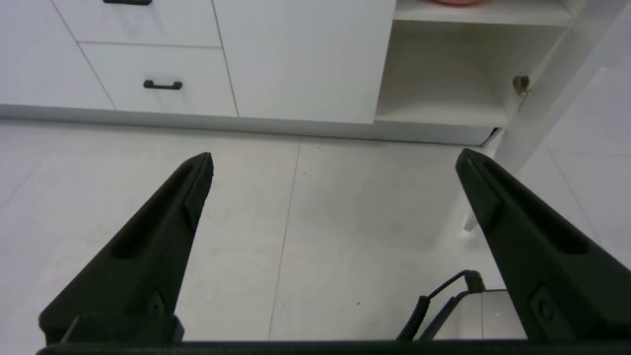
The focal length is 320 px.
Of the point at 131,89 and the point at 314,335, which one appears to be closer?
the point at 314,335

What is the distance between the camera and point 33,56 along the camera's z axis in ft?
2.598

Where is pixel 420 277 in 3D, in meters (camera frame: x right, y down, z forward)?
(0.228, 0.206, 0.699)

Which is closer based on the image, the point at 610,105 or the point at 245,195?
the point at 245,195

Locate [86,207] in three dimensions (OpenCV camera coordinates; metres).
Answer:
(-0.581, 0.062, 0.809)

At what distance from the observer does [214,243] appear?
0.749m

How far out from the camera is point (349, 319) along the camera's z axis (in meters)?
0.643

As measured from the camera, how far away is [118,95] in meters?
0.859

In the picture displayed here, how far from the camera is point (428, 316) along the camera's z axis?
649mm

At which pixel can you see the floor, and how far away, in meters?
(295, 246), 0.744 meters

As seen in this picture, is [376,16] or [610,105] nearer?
[376,16]

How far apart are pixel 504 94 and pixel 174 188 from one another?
962 mm

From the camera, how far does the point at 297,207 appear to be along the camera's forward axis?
0.811 metres

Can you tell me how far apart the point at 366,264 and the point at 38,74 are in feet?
3.164

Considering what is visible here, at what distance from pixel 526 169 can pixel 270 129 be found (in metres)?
0.749

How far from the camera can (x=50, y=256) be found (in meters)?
0.723

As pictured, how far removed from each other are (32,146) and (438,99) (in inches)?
46.88

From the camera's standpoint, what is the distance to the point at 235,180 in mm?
863
